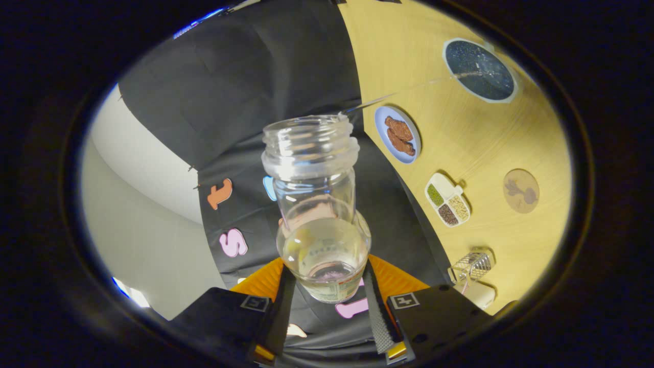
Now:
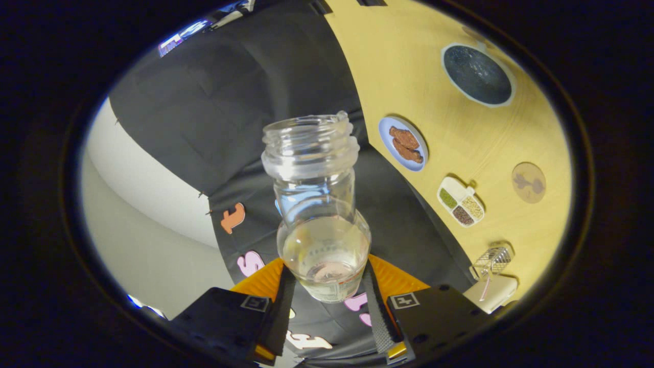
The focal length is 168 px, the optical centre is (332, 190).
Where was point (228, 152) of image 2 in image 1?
[223, 128]
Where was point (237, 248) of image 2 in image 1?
[220, 225]
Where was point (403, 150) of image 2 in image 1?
[396, 141]
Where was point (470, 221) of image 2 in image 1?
[454, 221]
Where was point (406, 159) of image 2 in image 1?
[399, 150]
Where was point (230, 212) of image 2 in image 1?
[217, 188]
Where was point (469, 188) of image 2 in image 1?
[457, 187]
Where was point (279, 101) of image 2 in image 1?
[280, 83]
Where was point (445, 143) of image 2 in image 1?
[439, 138]
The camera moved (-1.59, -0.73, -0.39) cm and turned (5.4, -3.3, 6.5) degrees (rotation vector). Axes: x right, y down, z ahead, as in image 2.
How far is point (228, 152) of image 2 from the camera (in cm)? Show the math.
In image 1: (223, 128)
Lens distortion: too large to triangulate
Depth by eye ≈ 93.0 cm
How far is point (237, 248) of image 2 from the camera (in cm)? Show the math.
In image 1: (220, 225)
Lens distortion: too large to triangulate
Depth by eye ≈ 94.3 cm
